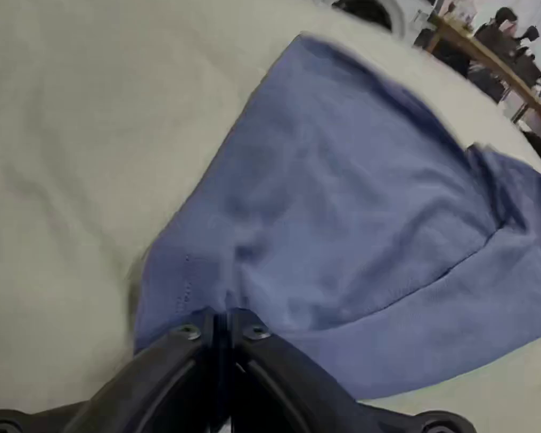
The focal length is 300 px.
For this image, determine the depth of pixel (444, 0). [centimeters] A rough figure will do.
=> The depth is 107 centimeters.
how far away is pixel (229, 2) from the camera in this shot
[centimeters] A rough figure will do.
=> 44 centimeters or so.
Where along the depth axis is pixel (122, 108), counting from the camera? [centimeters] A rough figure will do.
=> 19 centimeters, roughly.
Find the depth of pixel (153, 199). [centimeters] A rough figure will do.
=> Depth: 16 centimeters.
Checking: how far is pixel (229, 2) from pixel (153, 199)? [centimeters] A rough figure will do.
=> Roughly 45 centimeters in a straight line.
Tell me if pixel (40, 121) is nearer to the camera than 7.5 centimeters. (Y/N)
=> N.
